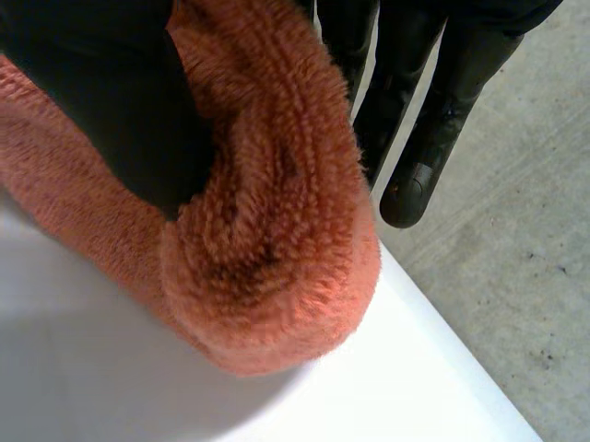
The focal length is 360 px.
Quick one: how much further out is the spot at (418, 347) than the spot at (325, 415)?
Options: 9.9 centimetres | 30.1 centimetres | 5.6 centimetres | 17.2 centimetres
17.2 centimetres
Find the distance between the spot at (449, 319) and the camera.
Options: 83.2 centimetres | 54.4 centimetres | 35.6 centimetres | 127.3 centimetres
54.4 centimetres
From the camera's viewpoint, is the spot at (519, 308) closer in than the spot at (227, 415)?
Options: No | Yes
No
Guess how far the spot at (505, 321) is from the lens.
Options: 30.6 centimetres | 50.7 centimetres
50.7 centimetres
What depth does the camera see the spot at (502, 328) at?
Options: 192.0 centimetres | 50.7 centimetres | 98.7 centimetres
50.7 centimetres
